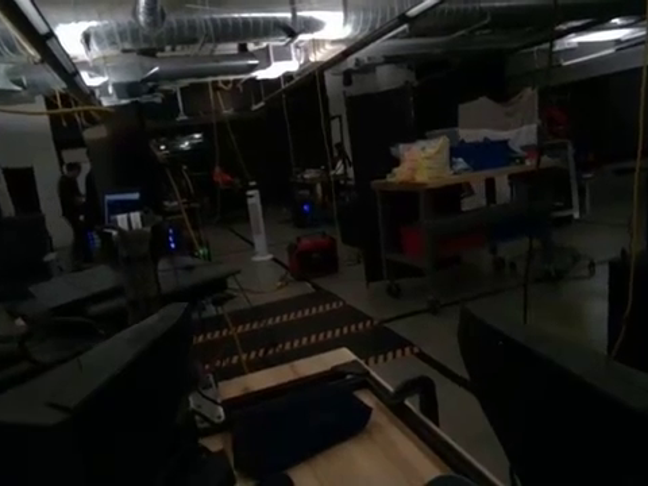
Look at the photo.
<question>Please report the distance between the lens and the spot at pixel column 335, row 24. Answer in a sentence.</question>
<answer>Measured from the camera, the spot at pixel column 335, row 24 is 4.75 m away.</answer>
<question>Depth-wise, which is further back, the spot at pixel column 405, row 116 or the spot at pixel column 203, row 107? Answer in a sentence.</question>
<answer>In terms of distance to the camera, between the spot at pixel column 405, row 116 and the spot at pixel column 203, row 107 the larger belongs to the spot at pixel column 203, row 107.</answer>
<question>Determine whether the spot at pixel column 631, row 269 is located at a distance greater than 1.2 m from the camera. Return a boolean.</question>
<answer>True</answer>
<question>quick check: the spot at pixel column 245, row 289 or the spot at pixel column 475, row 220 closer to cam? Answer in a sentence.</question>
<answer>Of the spot at pixel column 245, row 289 and the spot at pixel column 475, row 220, nearest the camera position is the spot at pixel column 475, row 220.</answer>
